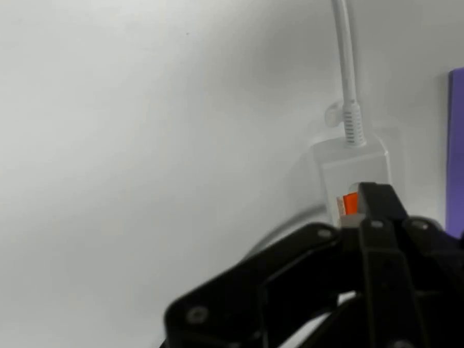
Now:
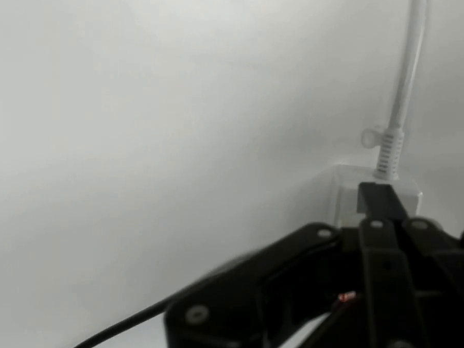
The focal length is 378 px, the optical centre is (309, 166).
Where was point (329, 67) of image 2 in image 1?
[277, 68]
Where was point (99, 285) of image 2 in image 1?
[159, 295]
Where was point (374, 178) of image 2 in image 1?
[346, 149]
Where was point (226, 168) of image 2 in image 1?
[223, 177]
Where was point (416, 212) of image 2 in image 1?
[391, 161]
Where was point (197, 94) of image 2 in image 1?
[176, 127]
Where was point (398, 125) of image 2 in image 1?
[352, 101]
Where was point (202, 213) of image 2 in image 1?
[217, 217]
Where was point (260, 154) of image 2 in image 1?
[246, 157]
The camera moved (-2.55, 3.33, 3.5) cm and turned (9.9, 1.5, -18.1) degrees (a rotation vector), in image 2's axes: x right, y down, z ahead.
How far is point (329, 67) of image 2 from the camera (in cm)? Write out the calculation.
Same point in image 1: (277, 68)
Lens distortion: small
Without the rotation = (277, 68) rotated by (-9.9, -1.5, 18.1) degrees = (289, 128)
Parallax in y = 128 - 67 = 61 px
Pixels from centre = 128 - 166 = -38 px
Depth = (focal length * move down - pixels from centre * move ahead) / parallax = (378 * 3.33 - (-38) * 3.5) / 61 = (1258.74 - (-133)) / 61 = 1391.74 / 61 = 22.8 cm
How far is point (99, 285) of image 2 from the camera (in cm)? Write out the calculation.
Same point in image 1: (159, 295)
Lens distortion: small
Without the rotation = (159, 295) rotated by (-9.9, -1.5, 18.1) degrees = (91, 313)
Parallax in y = 313 - 285 = 28 px
Pixels from centre = 313 - 166 = 147 px
Depth = (focal length * move down - pixels from centre * move ahead) / parallax = (378 * 3.33 - 147 * 3.5) / 28 = (1258.74 - 514.5) / 28 = 744.24 / 28 = 26.6 cm
